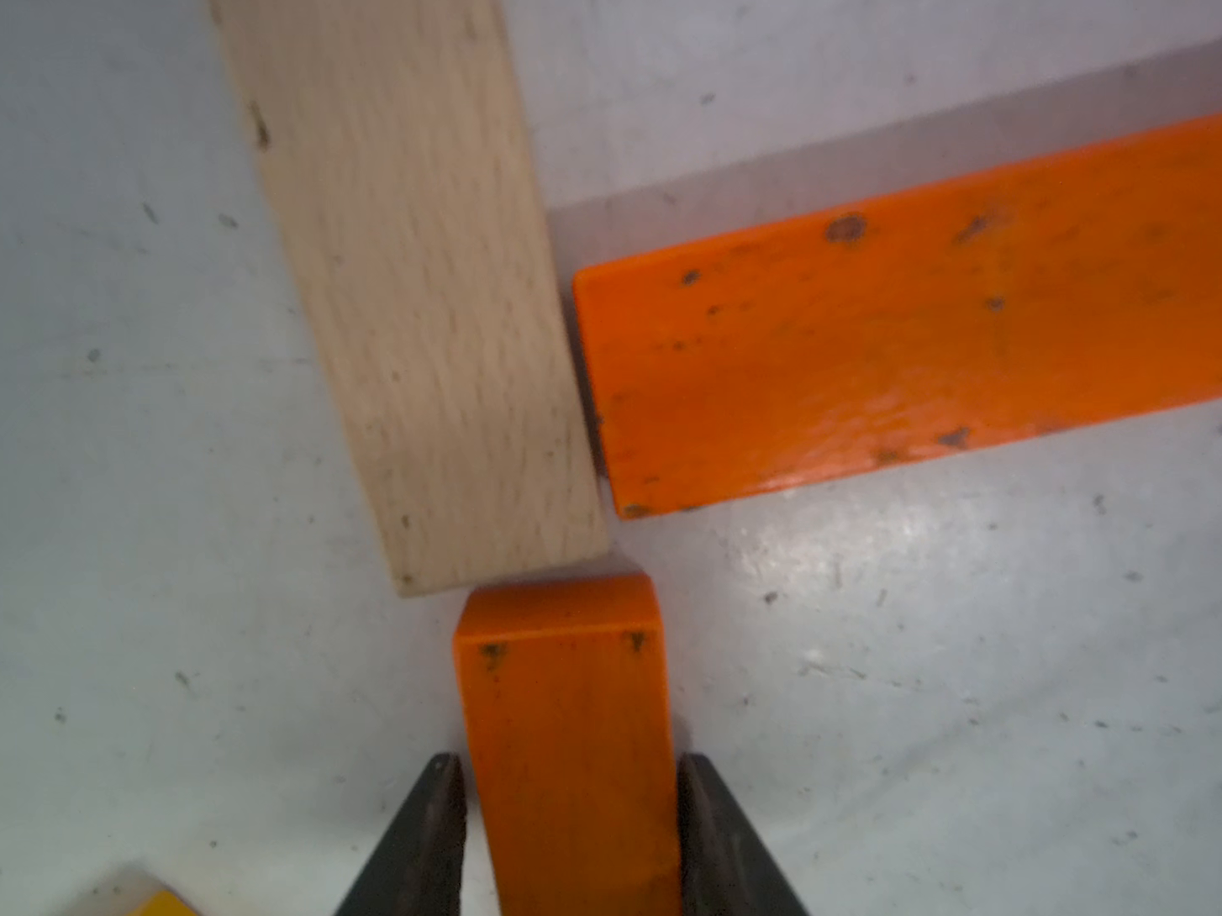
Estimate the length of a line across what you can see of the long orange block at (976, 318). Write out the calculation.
Real size ≈ 2.9 cm
Edges: (945, 181), (1005, 443)
Size in the image = √((1005 - 945)² + (443 - 181)²) = 269 px
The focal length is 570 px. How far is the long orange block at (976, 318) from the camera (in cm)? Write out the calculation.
Distance = focal length × real size / size in the image = 570 × 2.9 / 269 = 6.1 cm
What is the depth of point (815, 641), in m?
0.089
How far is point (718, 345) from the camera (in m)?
0.065
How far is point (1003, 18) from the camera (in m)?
0.065
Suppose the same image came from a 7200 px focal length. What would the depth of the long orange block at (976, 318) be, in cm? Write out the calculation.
Distance = focal length × real size / size in the image = 7200 × 2.9 / 269 = 77.6 cm
